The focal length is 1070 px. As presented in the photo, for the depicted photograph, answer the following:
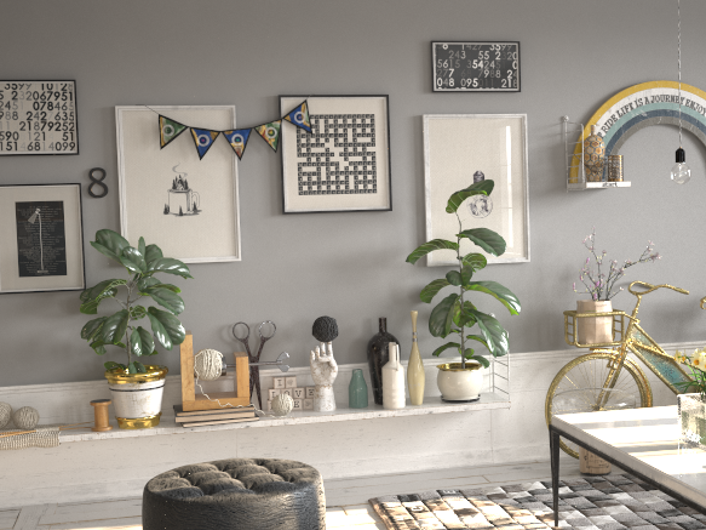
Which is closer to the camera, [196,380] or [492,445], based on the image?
[196,380]

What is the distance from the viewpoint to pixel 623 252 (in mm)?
5912

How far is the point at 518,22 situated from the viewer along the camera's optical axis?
226 inches

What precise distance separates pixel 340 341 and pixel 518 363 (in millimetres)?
998

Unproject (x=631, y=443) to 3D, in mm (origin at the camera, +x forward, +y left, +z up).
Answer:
(3952, -1043, -667)

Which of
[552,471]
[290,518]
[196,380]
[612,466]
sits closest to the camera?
[290,518]

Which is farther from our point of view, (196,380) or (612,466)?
(612,466)

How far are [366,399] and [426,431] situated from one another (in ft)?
1.52

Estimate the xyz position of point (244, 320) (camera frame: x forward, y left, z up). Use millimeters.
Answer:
(5559, 557, -287)

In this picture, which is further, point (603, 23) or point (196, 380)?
point (603, 23)

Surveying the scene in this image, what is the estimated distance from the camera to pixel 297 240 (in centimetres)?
559

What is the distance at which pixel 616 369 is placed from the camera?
224 inches

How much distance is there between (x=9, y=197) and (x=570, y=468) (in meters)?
3.16

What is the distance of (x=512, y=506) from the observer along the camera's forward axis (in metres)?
4.90

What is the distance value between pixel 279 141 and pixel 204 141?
385 mm

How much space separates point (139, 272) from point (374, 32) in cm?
177

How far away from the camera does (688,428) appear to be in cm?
388

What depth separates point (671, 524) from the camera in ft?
14.8

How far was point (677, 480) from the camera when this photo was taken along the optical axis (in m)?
3.42

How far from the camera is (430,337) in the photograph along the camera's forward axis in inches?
226

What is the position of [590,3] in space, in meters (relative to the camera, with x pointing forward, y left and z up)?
(5.81, -1.30, 1.43)

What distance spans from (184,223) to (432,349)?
1464 mm

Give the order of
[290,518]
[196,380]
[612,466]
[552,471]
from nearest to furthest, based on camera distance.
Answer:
[290,518] < [552,471] < [196,380] < [612,466]
